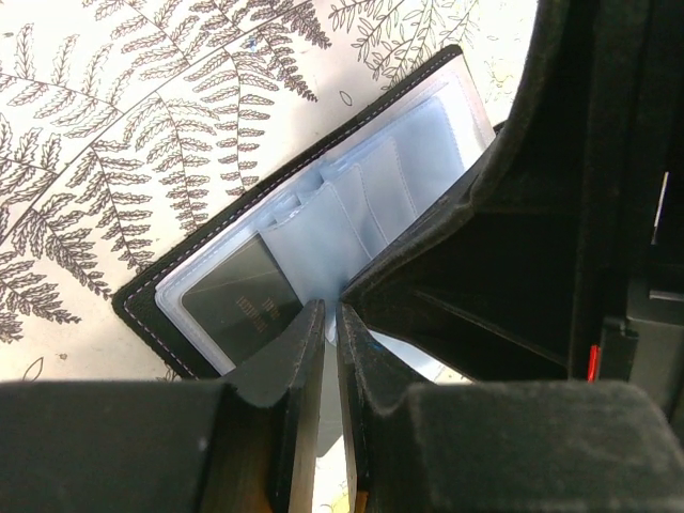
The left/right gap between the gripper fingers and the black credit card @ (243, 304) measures 1.1 in left.
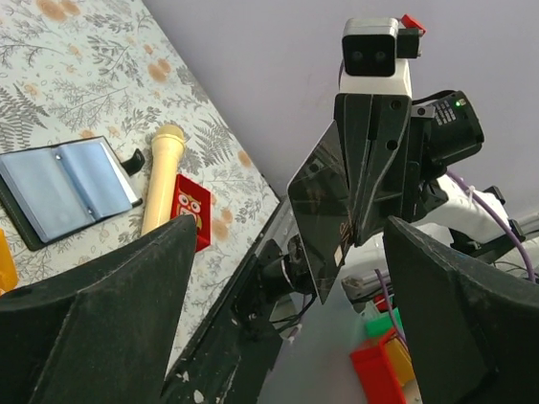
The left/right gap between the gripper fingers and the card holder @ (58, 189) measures 9.9 in left.
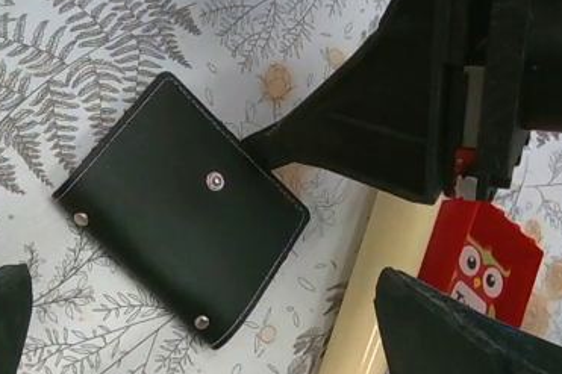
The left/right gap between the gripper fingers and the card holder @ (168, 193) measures 0.7 in left.
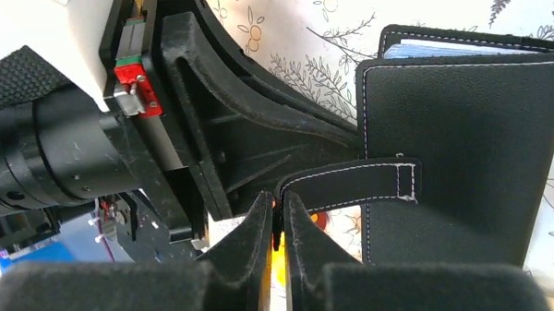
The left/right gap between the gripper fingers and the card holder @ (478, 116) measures 3.0 in right.
